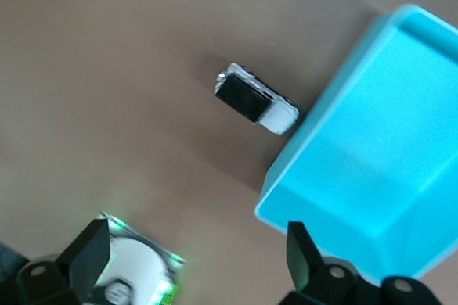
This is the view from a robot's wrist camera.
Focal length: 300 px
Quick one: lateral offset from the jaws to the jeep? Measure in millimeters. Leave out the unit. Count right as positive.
59
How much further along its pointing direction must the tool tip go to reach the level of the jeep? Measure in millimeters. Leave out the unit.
253
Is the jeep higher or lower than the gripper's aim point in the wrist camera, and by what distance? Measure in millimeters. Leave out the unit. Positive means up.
55
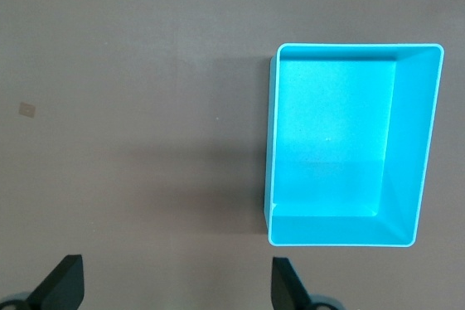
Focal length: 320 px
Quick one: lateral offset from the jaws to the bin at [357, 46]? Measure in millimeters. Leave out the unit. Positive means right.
240
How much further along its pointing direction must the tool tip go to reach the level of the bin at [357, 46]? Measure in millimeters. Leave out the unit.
318
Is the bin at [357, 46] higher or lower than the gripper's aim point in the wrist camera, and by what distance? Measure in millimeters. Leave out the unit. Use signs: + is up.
172
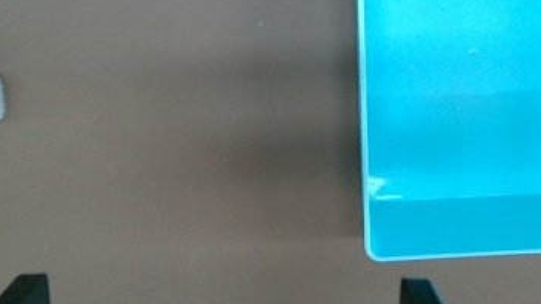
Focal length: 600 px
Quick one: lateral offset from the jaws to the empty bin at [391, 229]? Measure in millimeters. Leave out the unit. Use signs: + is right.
126
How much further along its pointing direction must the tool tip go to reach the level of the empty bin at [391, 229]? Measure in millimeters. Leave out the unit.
369
